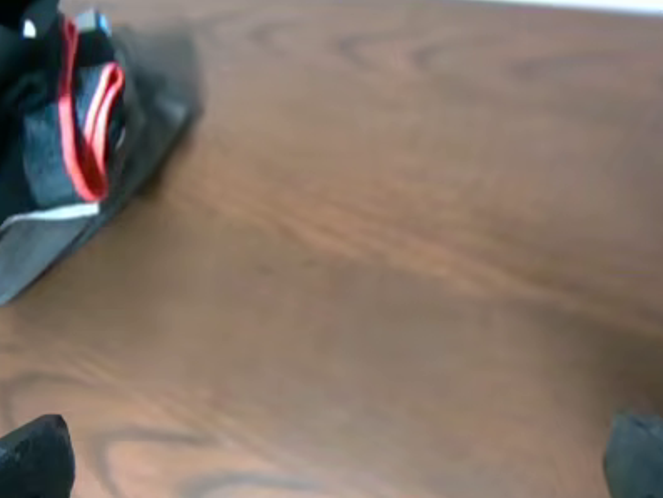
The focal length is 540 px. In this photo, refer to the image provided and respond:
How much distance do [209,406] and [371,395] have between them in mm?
128

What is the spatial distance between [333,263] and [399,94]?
201 millimetres

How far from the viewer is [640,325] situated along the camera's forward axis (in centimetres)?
38.7

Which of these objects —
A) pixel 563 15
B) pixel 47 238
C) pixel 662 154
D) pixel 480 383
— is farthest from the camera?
pixel 563 15

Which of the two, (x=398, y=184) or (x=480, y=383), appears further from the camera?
(x=398, y=184)

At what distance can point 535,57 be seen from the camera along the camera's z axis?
54.0 cm

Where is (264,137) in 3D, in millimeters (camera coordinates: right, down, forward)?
(-69, -114, 560)

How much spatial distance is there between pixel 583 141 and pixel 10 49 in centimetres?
49.6

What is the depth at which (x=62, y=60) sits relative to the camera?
1.624ft

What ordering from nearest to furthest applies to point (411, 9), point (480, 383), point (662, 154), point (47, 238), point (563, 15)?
point (480, 383) < point (662, 154) < point (47, 238) < point (563, 15) < point (411, 9)

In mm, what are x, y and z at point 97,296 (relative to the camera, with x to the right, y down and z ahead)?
(-216, 44, 501)

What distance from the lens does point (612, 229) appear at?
429 mm

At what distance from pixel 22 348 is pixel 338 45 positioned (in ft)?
1.458

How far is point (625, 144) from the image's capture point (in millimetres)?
467

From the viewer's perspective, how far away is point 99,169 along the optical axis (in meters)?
0.471

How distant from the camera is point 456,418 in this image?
0.380 metres

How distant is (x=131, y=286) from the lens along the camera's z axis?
0.498 meters

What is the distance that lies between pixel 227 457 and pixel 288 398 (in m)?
0.061

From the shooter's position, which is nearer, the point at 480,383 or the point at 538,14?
the point at 480,383

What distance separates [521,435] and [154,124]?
0.442m

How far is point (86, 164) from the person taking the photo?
466 millimetres

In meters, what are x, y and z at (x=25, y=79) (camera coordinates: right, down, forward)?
(-0.263, -0.146, 0.467)
